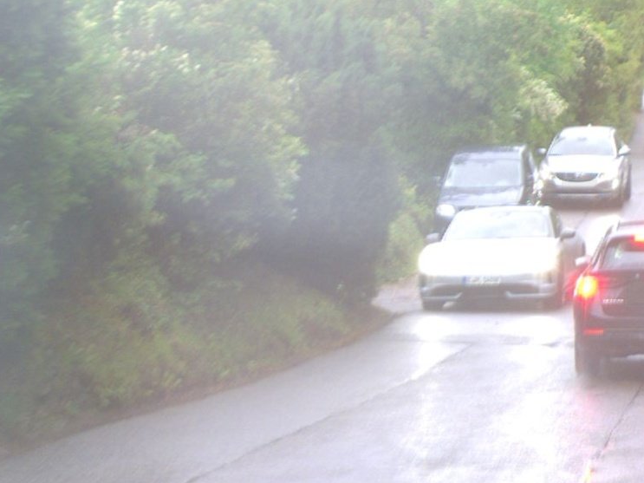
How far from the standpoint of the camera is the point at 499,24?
196ft

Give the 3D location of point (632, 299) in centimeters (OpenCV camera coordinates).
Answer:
(279, 52, 2664)

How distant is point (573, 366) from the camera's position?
27431 mm

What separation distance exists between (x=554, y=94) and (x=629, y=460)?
49066 mm

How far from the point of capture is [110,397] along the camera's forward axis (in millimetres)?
21006

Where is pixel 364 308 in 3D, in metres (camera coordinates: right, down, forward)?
(0.49, 0.77, 34.19)

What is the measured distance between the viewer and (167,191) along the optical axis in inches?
914

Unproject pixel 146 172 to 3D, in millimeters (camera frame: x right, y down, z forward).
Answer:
(-1372, -539, 23295)

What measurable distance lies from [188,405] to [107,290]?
2.83 m

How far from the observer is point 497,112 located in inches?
2340

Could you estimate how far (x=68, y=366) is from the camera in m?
20.3

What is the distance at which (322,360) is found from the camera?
27.9m

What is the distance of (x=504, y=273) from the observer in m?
40.3

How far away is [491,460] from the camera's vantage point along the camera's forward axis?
17.9m
